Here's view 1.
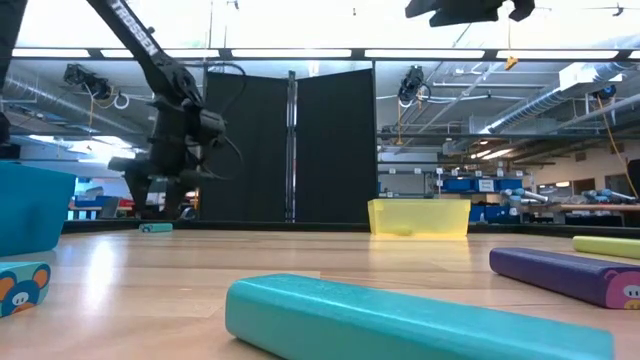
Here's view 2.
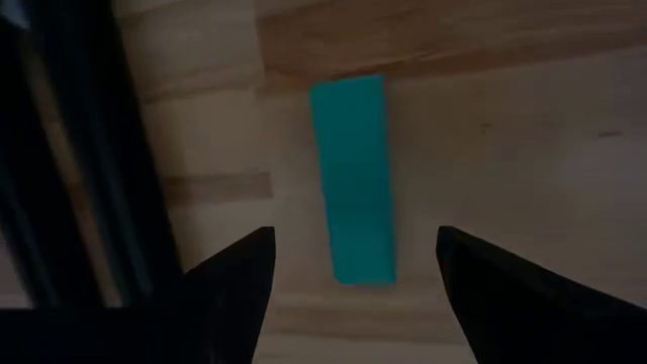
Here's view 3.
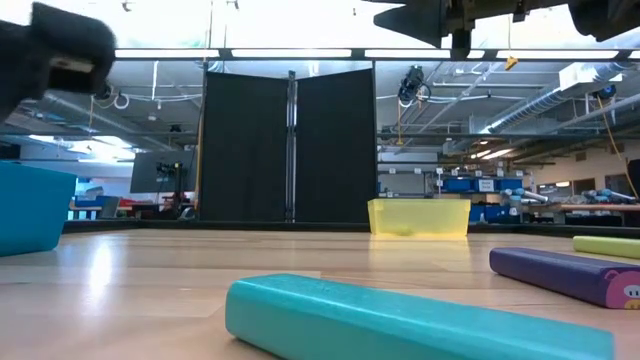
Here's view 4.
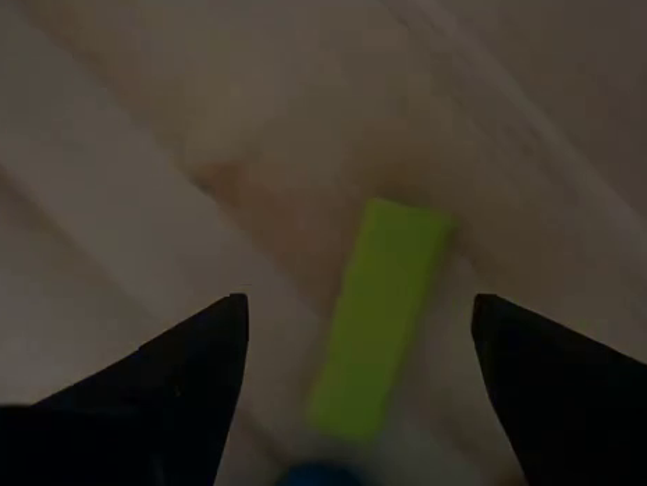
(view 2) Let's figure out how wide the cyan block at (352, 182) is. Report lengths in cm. approximately 2.7 centimeters
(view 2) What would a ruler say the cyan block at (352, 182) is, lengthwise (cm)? approximately 8.2 centimeters
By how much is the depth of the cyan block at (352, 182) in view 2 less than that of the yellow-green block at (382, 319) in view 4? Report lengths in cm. 2.6 centimeters
